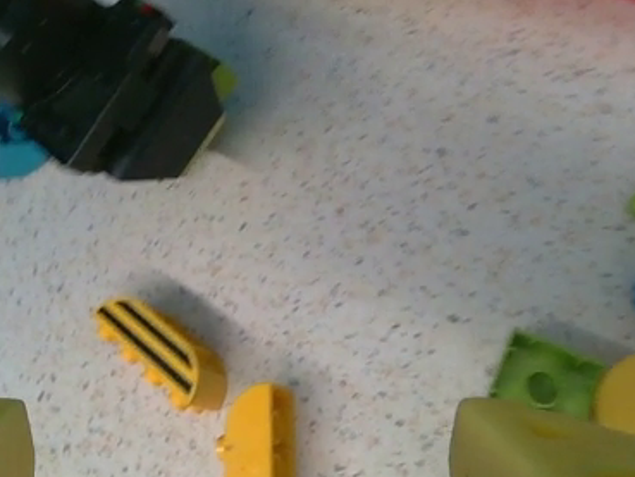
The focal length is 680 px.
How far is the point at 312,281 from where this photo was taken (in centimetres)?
30.4

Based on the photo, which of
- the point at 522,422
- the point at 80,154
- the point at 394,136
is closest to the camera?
the point at 522,422

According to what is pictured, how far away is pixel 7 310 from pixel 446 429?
0.738 ft

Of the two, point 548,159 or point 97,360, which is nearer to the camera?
point 548,159

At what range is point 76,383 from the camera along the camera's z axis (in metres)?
0.318

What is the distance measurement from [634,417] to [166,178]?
7.41 inches

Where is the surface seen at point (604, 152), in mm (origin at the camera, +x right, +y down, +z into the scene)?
(116, -36, 289)

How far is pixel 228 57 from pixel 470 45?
12.5 cm

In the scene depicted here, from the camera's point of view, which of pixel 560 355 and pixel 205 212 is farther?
pixel 205 212

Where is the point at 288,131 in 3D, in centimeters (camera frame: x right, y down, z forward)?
(-1.5, -5.3, 33.1)

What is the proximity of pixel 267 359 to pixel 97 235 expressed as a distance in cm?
11.5

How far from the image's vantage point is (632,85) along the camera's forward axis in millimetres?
295

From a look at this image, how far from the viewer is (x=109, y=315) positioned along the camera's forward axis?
290 millimetres

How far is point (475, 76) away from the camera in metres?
0.315

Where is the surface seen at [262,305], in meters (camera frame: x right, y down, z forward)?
(-0.025, 0.030, 0.306)

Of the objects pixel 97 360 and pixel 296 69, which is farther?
pixel 296 69

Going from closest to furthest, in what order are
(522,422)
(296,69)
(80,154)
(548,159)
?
(522,422) < (80,154) < (548,159) < (296,69)

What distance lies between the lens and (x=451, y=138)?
1.012 feet

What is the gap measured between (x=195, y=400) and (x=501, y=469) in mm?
205

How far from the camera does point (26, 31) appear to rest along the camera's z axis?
20.3cm

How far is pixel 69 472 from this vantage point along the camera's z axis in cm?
30.4

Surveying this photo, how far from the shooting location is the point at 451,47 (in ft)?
1.057

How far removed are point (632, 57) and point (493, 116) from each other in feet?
0.201
